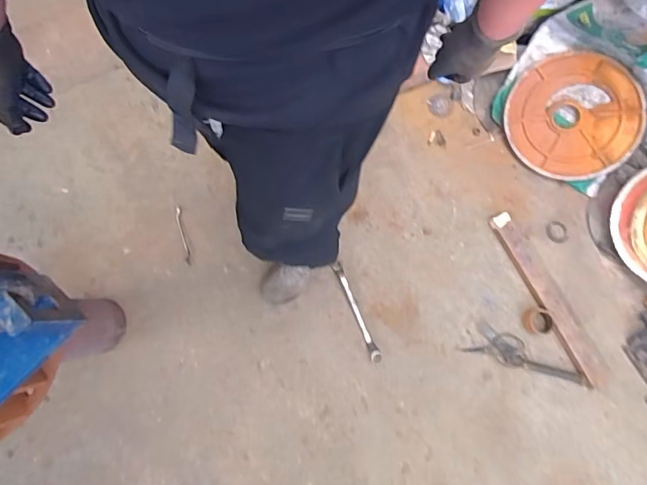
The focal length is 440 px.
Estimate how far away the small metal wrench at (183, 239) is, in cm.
140.1
